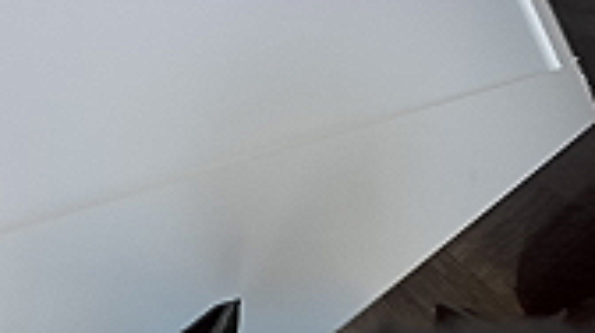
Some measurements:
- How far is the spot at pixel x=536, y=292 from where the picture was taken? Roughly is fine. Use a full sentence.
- The spot at pixel x=536, y=292 appears at a camera distance of 74 cm.
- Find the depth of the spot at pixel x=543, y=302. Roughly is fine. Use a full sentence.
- Along the camera's viewing axis, the spot at pixel x=543, y=302 is 73 cm out.
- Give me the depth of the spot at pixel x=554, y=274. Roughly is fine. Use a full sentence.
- The camera is separated from the spot at pixel x=554, y=274 by 71 cm.
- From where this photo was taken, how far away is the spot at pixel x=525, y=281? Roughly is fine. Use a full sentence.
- Looking through the camera, the spot at pixel x=525, y=281 is about 75 cm away.
